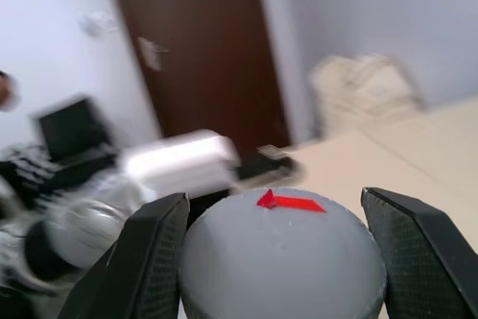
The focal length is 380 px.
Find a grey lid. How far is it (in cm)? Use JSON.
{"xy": [284, 284], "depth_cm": 7.7}
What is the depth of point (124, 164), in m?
0.153
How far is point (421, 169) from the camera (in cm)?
54.2
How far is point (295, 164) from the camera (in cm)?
18.6
